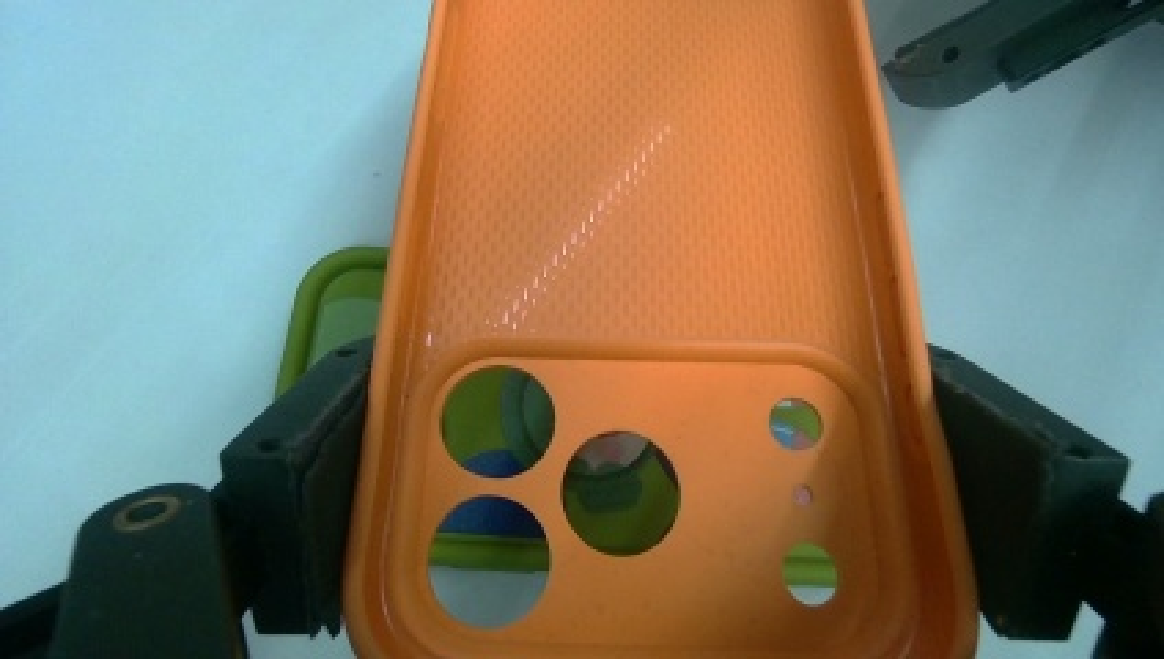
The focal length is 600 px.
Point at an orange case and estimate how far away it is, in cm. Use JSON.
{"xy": [652, 248], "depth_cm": 8.7}
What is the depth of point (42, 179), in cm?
17.2
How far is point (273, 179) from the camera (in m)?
0.17
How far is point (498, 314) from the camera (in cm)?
8.3
